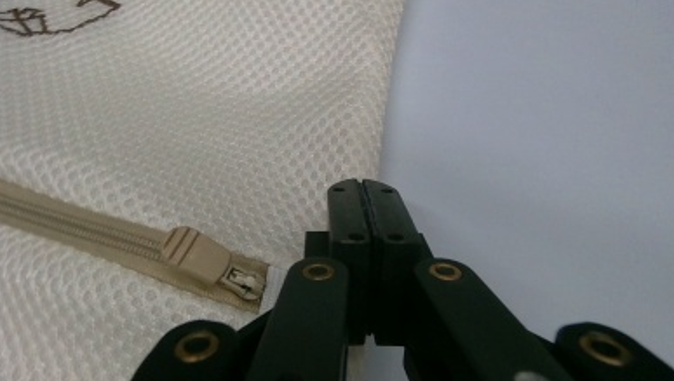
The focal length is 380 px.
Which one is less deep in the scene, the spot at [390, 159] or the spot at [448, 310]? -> the spot at [448, 310]
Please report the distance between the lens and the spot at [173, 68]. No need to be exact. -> 180mm
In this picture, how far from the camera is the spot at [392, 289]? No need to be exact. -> 81mm
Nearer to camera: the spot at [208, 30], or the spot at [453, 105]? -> the spot at [453, 105]
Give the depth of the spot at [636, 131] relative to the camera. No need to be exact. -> 166mm
